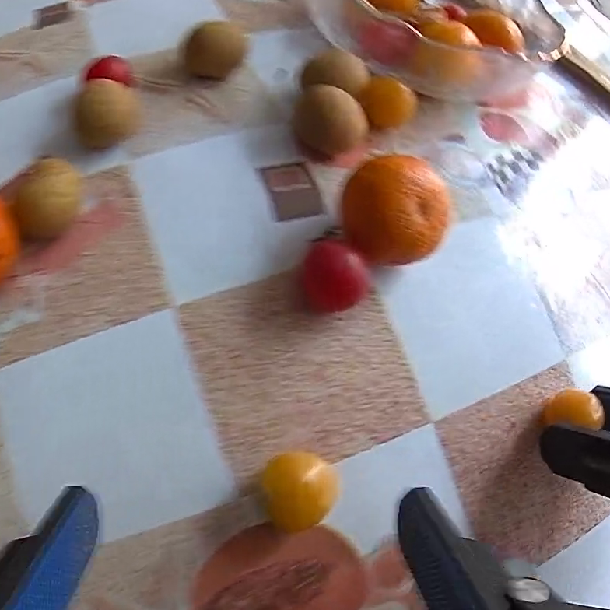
With pixel rows counted downward from the top edge, which has the smaller row number, the red tomato seen at x=108, y=69 or the small yellow tomato seen at x=299, y=489?
The red tomato.
With pixel columns counted from the left edge, is the centre column minus the red tomato seen at x=108, y=69's column negative or positive?
Positive.
Scanning the photo from top to bottom, do you reach the red tomato seen at x=108, y=69 after the small yellow tomato seen at x=299, y=489?
No.
Sweeping your eyes across this photo in one direction, from which side, right or left, should you start so that the small yellow tomato seen at x=299, y=489 is seen before the red tomato seen at x=108, y=69?
Right.
